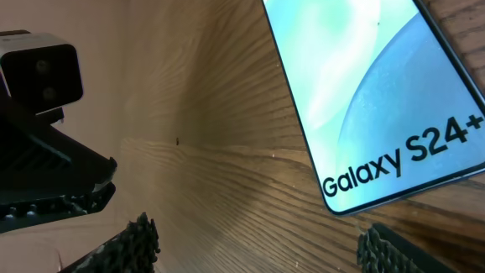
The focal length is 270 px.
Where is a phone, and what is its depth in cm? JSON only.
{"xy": [404, 131], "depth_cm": 10.0}
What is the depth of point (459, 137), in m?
0.085
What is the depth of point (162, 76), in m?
0.409
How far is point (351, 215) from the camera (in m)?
0.126
